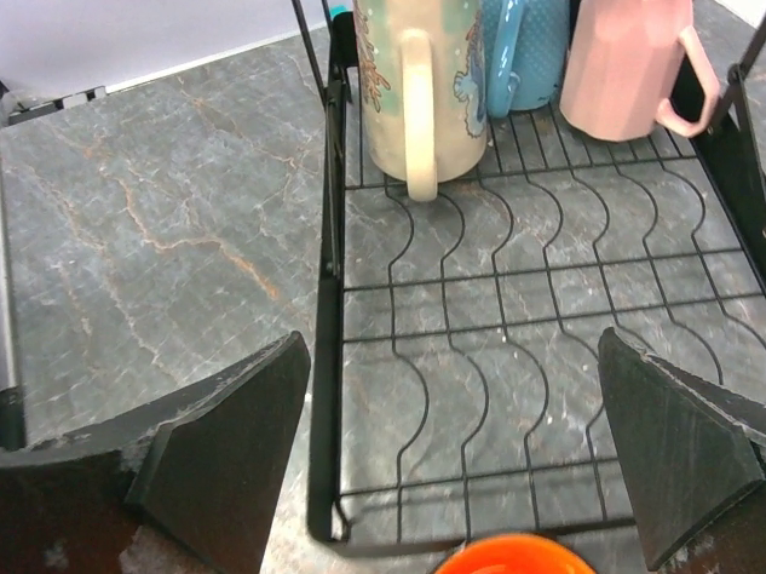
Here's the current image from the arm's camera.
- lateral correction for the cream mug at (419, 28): Left.
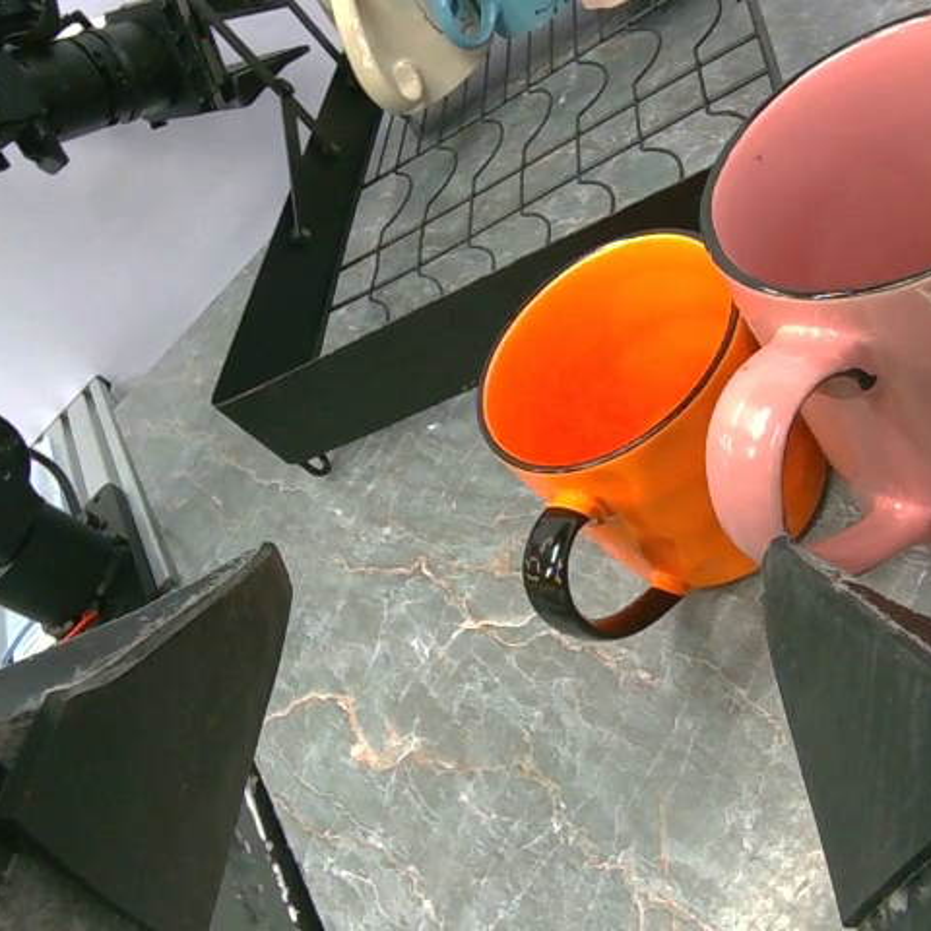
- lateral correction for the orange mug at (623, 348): Right.
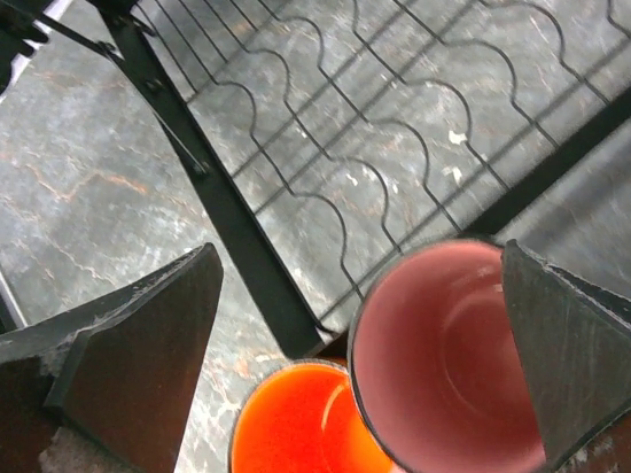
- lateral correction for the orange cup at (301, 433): Left.
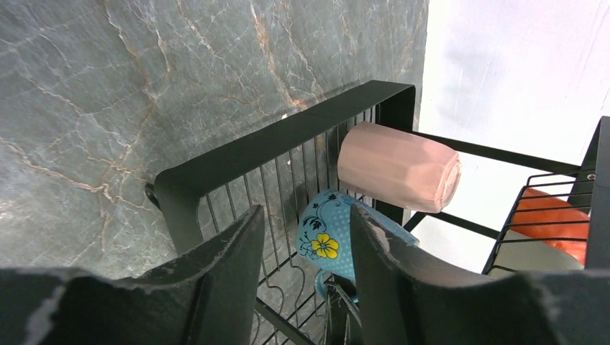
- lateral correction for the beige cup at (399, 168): Right.
